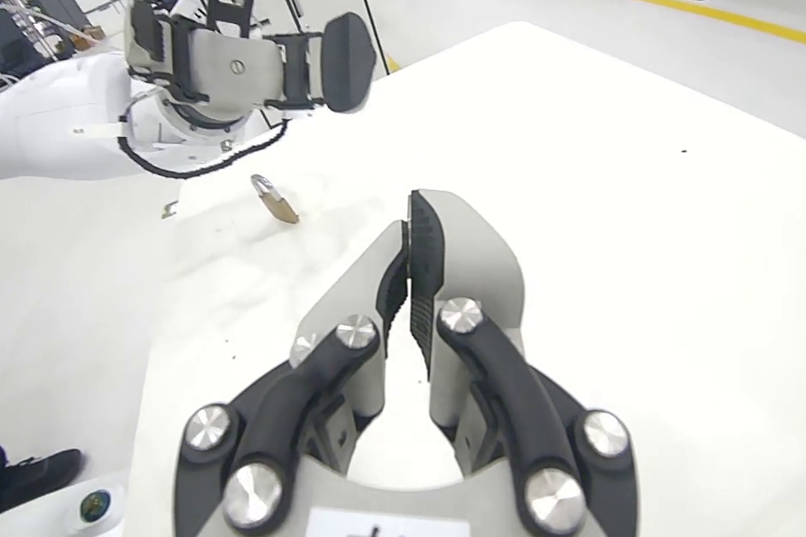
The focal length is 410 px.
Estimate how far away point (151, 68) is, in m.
0.232
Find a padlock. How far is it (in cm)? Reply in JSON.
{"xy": [274, 200], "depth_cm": 44.7}
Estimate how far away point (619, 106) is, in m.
0.415
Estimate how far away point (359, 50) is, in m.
0.255
